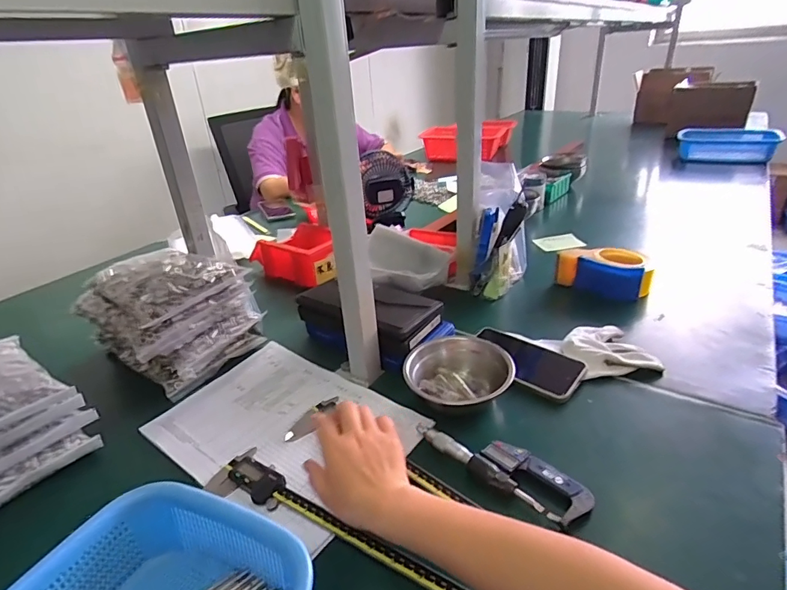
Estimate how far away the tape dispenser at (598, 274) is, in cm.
79.9
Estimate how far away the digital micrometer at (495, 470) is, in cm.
48.2
